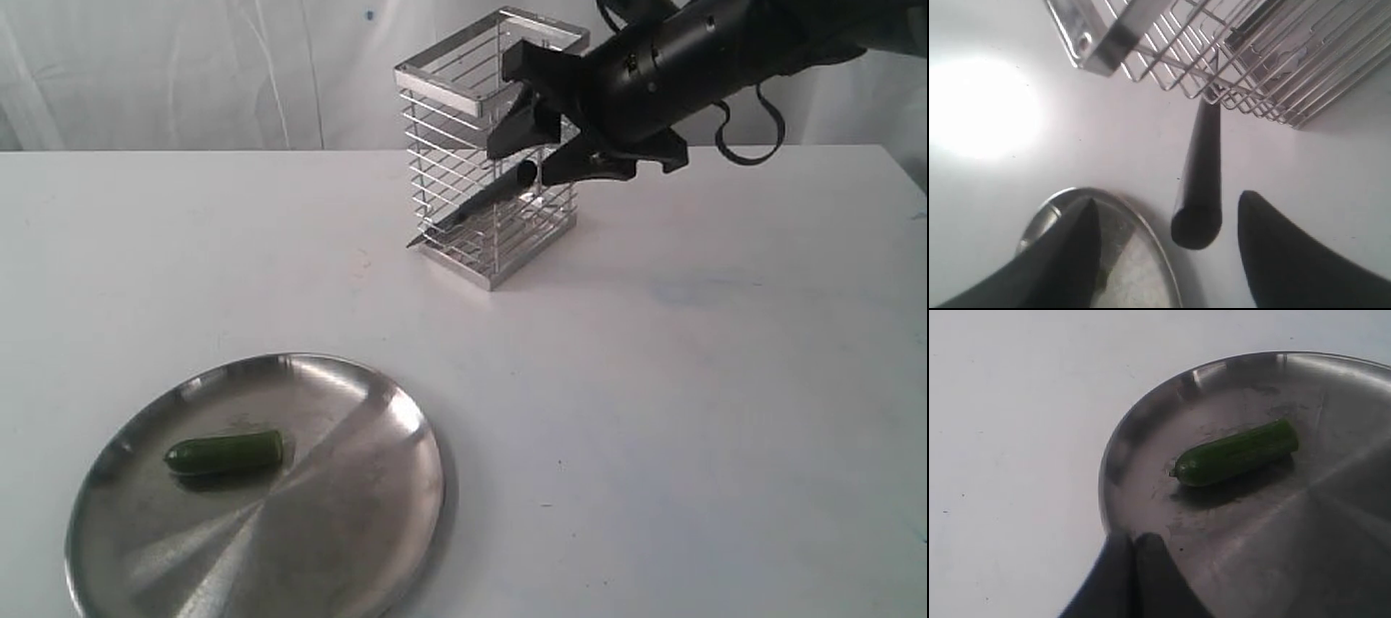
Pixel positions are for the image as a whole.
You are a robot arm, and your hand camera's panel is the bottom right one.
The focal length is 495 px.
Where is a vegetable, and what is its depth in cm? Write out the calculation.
Position in the image: (1233, 452)
Edges: (1173, 476), (1296, 436)
Apparent size = sqrt((1296 - 1173)^2 + (476 - 436)^2) = 129 px
Physical size ≈ 8.6 cm
Distance = focal length * physical size / apparent size = 495 * 8.6 / 129 = 33.0 cm
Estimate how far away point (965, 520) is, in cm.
31.1
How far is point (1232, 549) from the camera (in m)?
0.28
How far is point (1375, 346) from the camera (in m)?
0.42
